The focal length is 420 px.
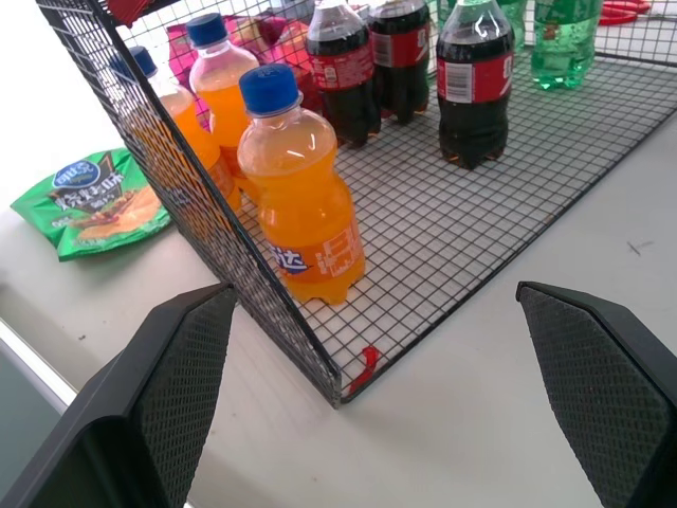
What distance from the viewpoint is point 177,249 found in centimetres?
38.6

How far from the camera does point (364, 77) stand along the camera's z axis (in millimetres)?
398

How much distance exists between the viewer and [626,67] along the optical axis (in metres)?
0.451

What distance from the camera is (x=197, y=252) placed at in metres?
0.374

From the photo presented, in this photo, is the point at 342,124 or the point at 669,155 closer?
the point at 669,155

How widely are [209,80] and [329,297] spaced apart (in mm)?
193

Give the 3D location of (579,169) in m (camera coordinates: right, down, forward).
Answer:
(0.203, -0.074, 0.348)

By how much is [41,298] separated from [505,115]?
440 mm

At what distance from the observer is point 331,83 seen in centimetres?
40.4

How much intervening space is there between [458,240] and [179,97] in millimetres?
247

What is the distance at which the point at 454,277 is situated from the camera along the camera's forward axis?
0.969 feet

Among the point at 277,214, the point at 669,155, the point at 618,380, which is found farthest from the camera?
the point at 669,155

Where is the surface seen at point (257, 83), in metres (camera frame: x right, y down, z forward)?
(-0.044, -0.095, 0.226)

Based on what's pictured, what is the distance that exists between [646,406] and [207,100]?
0.340 metres

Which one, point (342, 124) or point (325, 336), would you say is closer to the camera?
point (325, 336)

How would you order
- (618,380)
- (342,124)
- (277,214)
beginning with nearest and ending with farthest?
1. (618,380)
2. (277,214)
3. (342,124)

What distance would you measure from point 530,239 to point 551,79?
0.800 feet

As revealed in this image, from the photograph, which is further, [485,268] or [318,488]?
[485,268]

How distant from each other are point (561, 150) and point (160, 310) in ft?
1.277

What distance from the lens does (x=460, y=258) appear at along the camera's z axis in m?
0.307

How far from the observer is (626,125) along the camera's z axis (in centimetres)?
37.8

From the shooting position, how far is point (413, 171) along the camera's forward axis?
15.56 inches

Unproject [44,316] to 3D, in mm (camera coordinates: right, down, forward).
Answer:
(-252, 52, 354)
